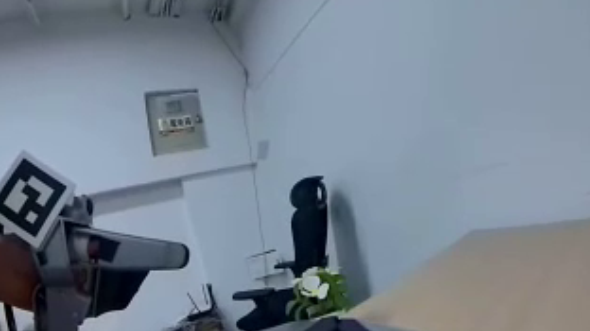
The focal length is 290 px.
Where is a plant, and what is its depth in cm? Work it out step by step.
Location: (320, 294)
Opposite edges: (294, 294), (347, 294)
Size in pixels = 347 - 294 = 53 px
True size ~ 9.8 cm
Depth = focal length * true size / size in pixels = 290 * 9.8 / 53 = 53.6 cm
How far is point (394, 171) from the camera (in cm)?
132.8
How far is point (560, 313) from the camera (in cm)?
35.8
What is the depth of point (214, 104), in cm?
228.2
